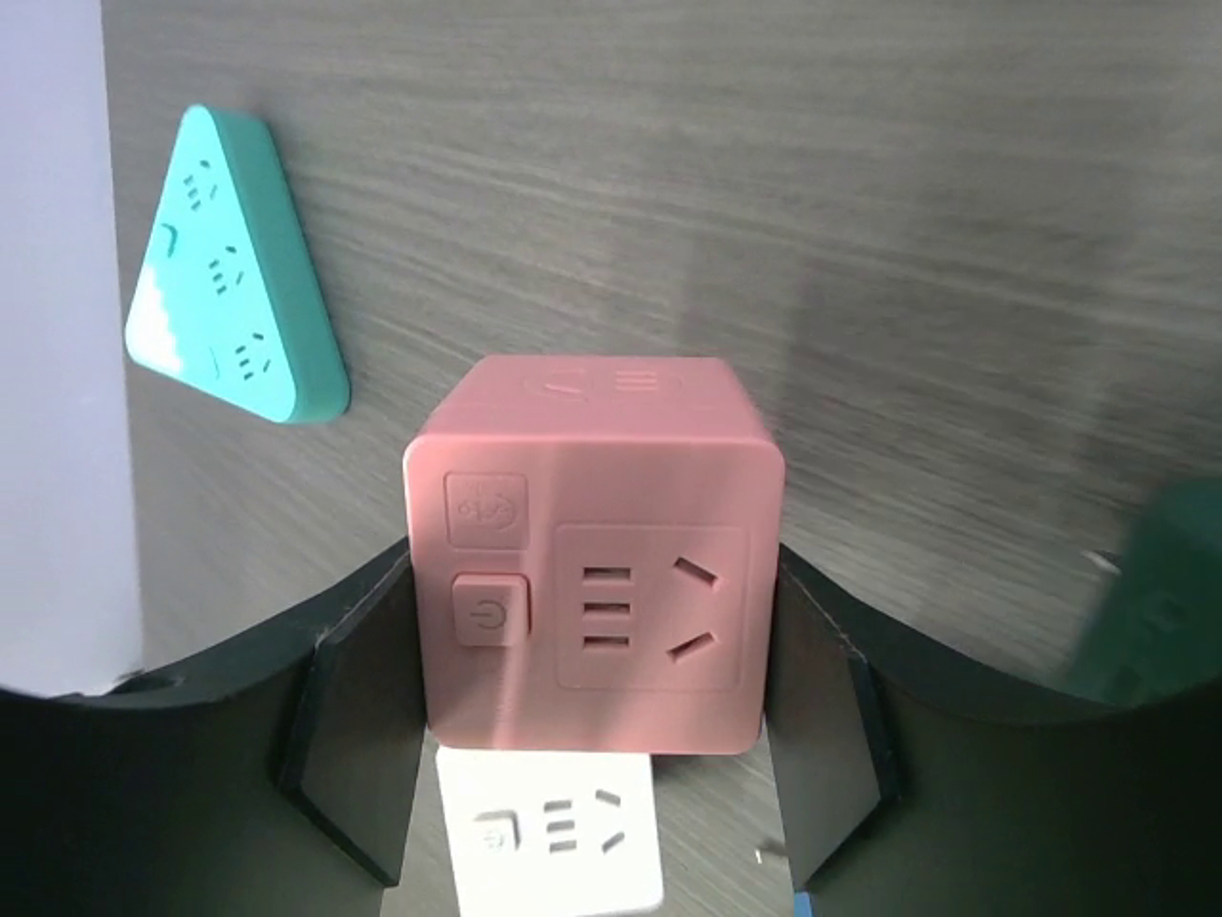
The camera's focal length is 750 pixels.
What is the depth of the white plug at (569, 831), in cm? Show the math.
Real span ~ 5.8 cm
Opposite edges: (447, 831), (655, 831)
Span in the image = 655 - 447 = 208 px
Depth = focal length * real span / span in the image = 750 * 5.8 / 208 = 20.9 cm
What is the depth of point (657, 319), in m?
0.228
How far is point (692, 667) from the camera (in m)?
0.120
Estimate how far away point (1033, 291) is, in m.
0.162
